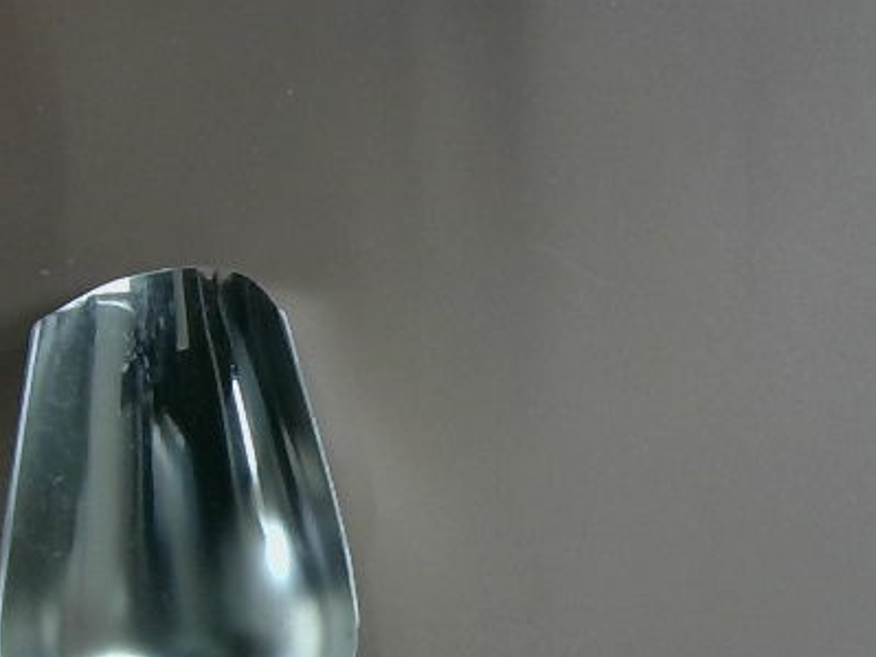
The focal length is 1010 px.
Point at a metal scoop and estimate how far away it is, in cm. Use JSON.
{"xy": [174, 570], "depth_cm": 28.1}
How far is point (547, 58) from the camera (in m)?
0.291
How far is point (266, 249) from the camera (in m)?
0.297
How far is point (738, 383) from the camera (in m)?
0.305
